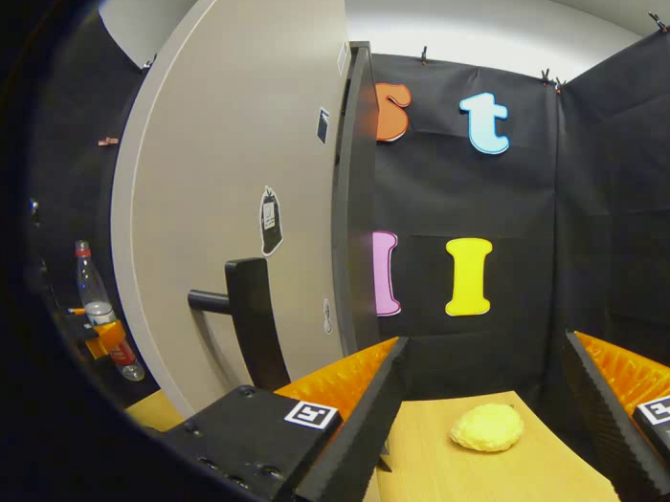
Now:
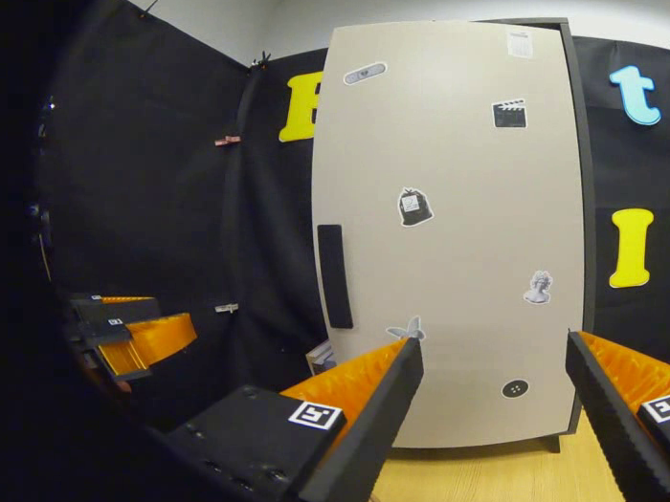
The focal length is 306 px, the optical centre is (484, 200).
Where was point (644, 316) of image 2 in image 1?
[489, 344]
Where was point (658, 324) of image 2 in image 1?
[500, 352]
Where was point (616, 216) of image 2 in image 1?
[451, 245]
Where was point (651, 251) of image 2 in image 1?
[490, 280]
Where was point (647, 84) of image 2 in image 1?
[500, 112]
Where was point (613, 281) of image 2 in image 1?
[449, 309]
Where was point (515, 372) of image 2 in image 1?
hidden
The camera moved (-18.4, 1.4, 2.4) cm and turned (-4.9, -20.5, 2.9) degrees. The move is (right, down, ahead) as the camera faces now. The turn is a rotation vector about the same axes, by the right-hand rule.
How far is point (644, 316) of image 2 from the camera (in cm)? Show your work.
Match in image 1: (489, 344)
Lens distortion: too large to triangulate
Depth by eye ≈ 93.4 cm
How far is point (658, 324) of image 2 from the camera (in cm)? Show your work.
Match in image 1: (500, 352)
Lens distortion: too large to triangulate
Depth by eye ≈ 93.0 cm
